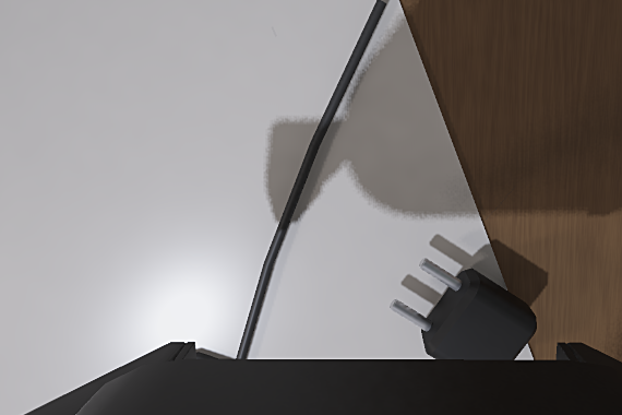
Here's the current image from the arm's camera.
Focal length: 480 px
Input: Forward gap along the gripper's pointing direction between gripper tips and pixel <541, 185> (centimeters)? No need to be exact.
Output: 5
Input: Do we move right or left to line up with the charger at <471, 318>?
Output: right
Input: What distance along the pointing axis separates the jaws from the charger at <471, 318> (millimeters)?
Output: 29
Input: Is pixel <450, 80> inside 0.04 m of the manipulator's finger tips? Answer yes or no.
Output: No
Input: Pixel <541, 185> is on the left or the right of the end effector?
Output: right
